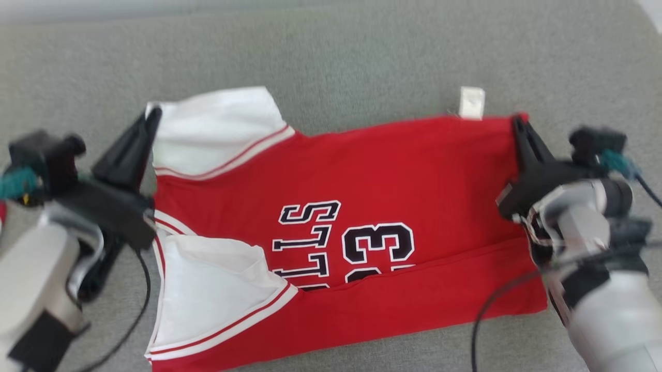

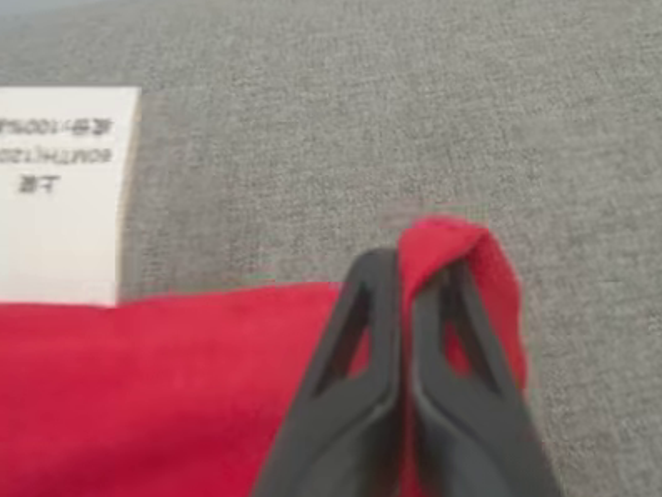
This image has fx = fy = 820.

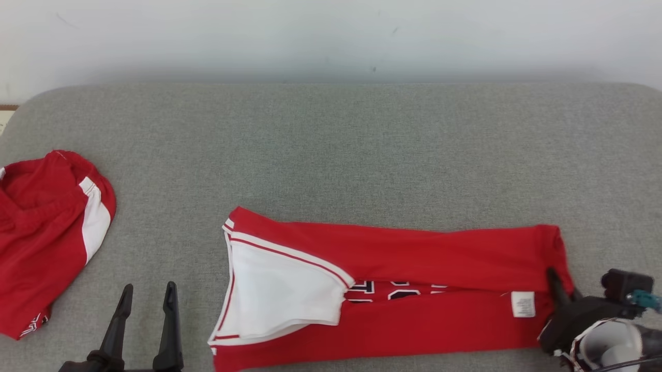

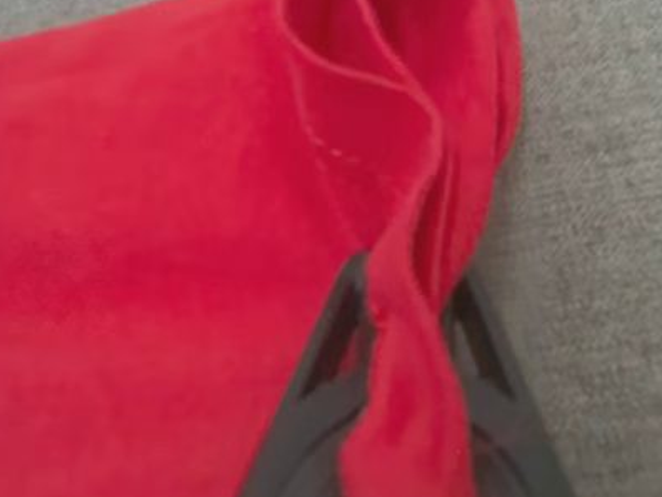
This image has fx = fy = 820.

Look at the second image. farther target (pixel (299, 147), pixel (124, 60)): pixel (124, 60)
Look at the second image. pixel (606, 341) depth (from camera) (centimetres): 14.4
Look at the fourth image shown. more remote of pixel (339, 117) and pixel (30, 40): pixel (30, 40)
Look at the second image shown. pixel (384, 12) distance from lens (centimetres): 22.3
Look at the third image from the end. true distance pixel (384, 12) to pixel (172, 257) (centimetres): 9.7
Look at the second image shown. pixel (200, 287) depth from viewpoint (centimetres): 16.4
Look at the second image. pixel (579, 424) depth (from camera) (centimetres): 13.5
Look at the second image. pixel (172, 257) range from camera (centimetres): 17.0
